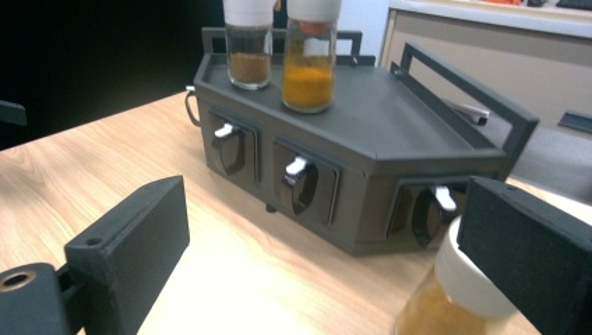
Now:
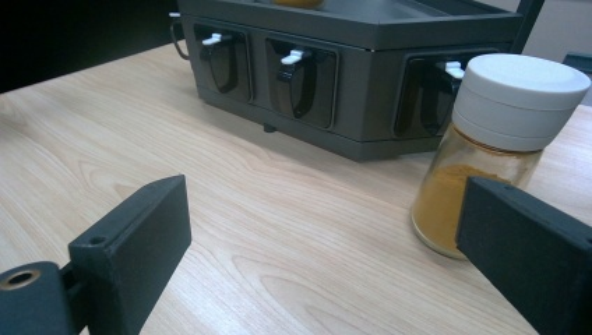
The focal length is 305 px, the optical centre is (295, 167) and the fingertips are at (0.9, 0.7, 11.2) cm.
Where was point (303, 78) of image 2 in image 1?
[305, 179]
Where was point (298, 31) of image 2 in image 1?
[303, 142]
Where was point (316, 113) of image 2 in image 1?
[315, 211]
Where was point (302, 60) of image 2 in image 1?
[305, 169]
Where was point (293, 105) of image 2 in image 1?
[294, 201]
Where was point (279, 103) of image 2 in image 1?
[282, 199]
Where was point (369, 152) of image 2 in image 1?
[362, 250]
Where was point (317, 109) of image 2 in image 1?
[316, 207]
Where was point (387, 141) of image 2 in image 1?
[380, 244]
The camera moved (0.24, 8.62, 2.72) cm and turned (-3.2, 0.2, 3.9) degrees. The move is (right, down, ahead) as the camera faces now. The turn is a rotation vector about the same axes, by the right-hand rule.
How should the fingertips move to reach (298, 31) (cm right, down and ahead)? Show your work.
Match in image 1: (303, 142)
Lens distortion: small
Corrected for the turn = (303, 142) rotated by (3.2, -0.2, -3.9) degrees = (300, 124)
Disparity in y = 124 - 31 = 93 px
Pixels from centre = 124 - 167 = -43 px
Depth = (focal length * move down - pixels from centre * move ahead) / disparity = (305 * 8.62 - (-43) * 2.72) / 93 = (2629.1 - (-116.96)) / 93 = 2746.06 / 93 = 29.5 cm
Right of the camera = (x - centre x) * depth / focal length = (298 - 295) * 29.5 / 305 = 0.3 cm
Down from the camera = (y - centre y) * depth / focal length = (31 - 167) * 29.5 / 305 = -13.2 cm
Offset = (right, down, depth) - fingertips = (0.3, -13.2, 29.5) - (0.9, 0.7, 11.2) = (-0.6, -13.9, 18.3) cm
Between the fingers? no
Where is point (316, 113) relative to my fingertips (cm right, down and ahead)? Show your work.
Match in image 1: (315, 211)
Lens distortion: small
Corrected for the turn = (315, 211) rotated by (3.2, -0.2, -3.9) degrees = (316, 192)
Disparity in y = 192 - 113 = 79 px
Pixels from centre = 192 - 167 = 25 px
Depth = (focal length * move down - pixels from centre * move ahead) / disparity = (305 * 8.62 - 25 * 2.72) / 79 = (2629.1 - 68) / 79 = 2561.1 / 79 = 32.4 cm
Right of the camera = (x - centre x) * depth / focal length = (316 - 295) * 32.4 / 305 = 2.2 cm
Down from the camera = (y - centre y) * depth / focal length = (113 - 167) * 32.4 / 305 = -5.7 cm
Offset = (right, down, depth) - fingertips = (2.2, -5.7, 32.4) - (0.9, 0.7, 11.2) = (1.3, -6.4, 21.2) cm
Between the fingers? no
